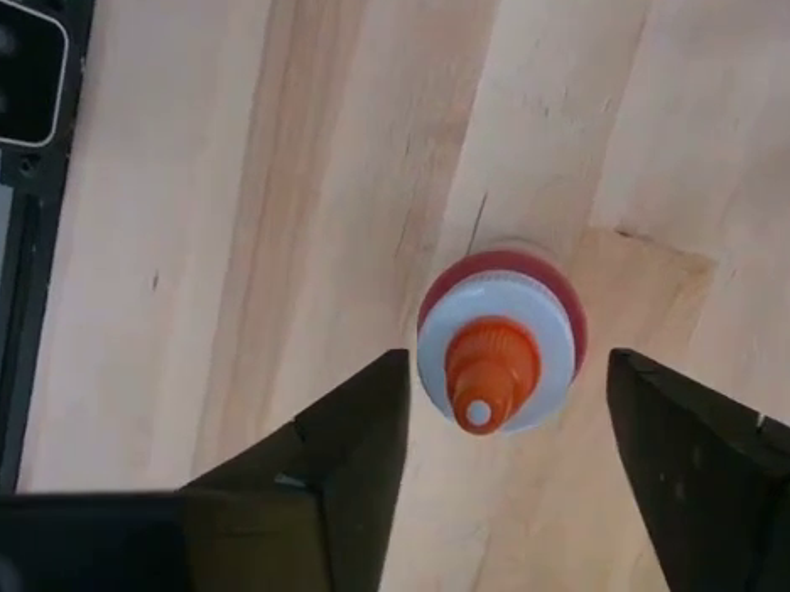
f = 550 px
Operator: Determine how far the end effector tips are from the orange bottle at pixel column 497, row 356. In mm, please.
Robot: 29
